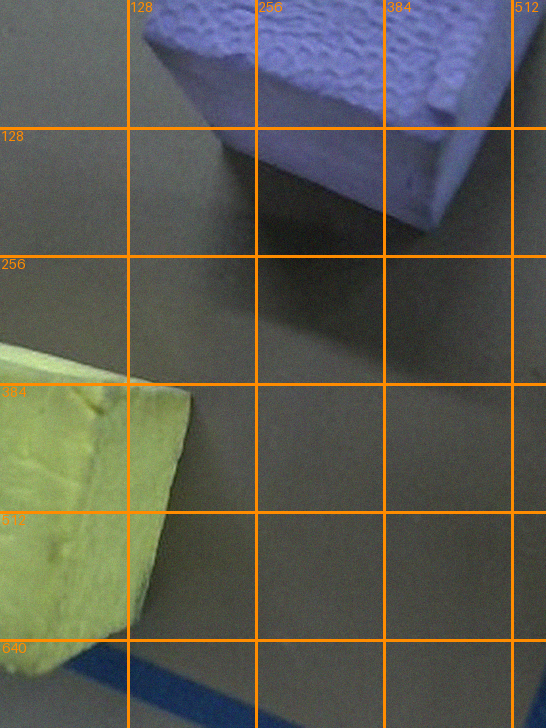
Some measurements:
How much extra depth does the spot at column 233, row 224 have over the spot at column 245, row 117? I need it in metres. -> 0.034 m
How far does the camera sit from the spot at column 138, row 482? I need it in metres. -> 0.193 m
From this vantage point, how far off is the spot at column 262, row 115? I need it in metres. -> 0.183 m
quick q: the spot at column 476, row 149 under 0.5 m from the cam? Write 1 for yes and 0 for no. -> 1
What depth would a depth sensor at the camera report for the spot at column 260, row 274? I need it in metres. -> 0.221 m
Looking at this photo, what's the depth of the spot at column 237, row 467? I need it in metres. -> 0.218 m
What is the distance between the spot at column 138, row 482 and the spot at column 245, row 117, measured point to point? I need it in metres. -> 0.081 m
